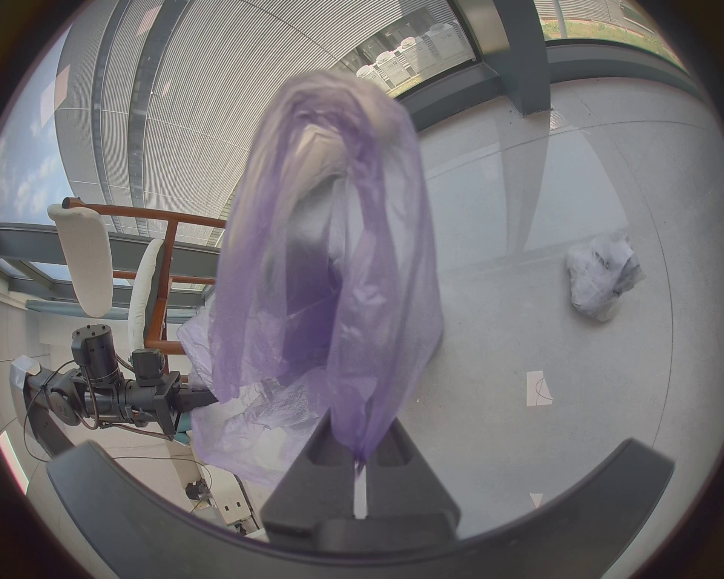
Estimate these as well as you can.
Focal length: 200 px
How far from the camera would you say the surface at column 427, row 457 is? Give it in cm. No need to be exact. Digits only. 30
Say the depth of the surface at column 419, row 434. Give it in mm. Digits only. 322
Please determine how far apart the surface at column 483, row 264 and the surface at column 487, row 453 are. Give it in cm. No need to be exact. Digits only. 33
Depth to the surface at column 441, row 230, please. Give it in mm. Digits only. 330
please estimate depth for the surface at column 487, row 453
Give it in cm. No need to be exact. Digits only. 24
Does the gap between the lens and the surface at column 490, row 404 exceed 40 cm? no
